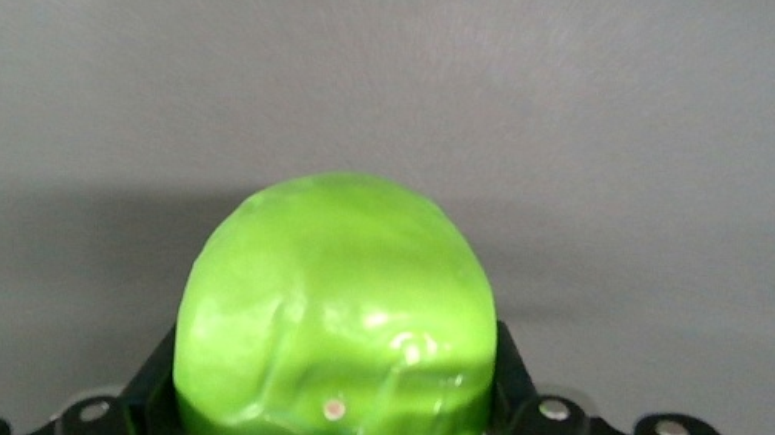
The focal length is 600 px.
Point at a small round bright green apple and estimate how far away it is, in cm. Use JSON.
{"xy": [337, 332], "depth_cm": 11.7}
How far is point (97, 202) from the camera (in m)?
0.218
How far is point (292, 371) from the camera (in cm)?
11.6
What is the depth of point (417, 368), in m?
0.119
